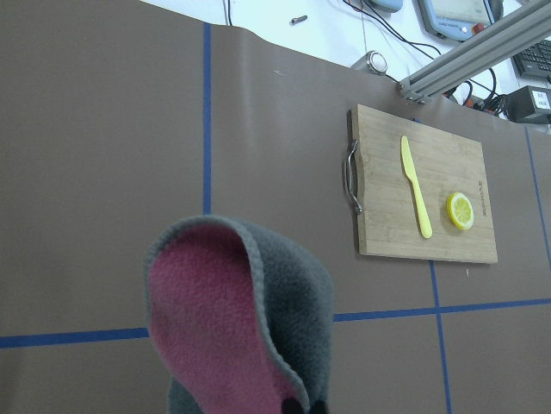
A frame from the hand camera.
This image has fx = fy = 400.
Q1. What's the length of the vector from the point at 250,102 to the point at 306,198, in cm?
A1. approx. 15.4 centimeters

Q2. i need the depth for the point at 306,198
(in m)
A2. approx. 0.565 meters

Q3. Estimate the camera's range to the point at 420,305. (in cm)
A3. approx. 63.6 centimeters

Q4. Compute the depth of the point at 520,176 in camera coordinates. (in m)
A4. approx. 0.884 meters

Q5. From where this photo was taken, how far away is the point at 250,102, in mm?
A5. approx. 552 millimeters

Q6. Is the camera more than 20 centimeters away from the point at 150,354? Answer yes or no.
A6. yes

